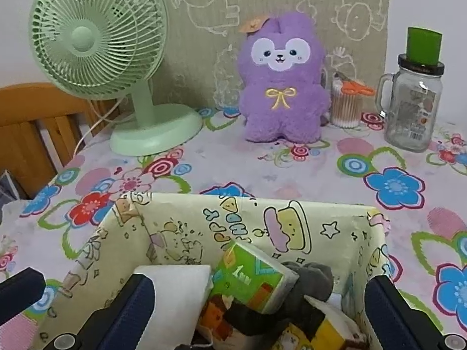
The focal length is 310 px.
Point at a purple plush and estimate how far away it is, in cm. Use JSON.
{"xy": [283, 79], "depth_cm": 42.6}
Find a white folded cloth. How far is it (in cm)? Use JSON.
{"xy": [181, 284], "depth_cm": 18.8}
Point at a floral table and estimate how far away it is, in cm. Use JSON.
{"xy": [410, 193], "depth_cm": 35.6}
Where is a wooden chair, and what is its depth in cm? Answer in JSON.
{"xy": [11, 124], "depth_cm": 64.7}
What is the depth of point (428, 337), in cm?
7.2
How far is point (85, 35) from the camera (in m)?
0.30
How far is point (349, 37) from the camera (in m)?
0.47
